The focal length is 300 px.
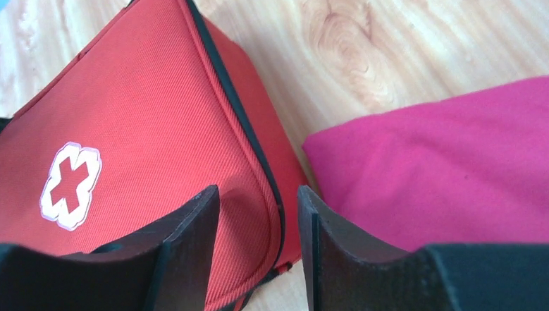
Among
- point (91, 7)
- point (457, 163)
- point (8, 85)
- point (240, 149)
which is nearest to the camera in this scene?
point (240, 149)

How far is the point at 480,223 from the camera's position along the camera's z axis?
172 millimetres

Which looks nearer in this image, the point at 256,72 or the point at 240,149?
the point at 240,149

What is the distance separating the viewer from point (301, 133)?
0.829ft

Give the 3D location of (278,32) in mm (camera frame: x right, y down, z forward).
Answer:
(3, -113, 277)

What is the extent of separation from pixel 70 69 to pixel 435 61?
28.3 centimetres

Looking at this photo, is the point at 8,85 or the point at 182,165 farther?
the point at 8,85

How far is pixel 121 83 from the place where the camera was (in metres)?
0.20

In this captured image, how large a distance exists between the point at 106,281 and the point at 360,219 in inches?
6.65

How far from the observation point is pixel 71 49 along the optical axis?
412mm

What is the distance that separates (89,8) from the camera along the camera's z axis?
0.41m

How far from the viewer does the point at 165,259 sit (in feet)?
0.23

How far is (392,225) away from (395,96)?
0.10 m

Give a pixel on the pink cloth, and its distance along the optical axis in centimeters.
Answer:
(453, 168), 17.9 centimeters

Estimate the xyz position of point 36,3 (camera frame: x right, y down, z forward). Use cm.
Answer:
(-38.3, -24.5, 47.4)

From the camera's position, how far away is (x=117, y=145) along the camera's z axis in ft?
0.62

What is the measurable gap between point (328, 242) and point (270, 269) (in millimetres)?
80

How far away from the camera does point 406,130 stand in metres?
0.19
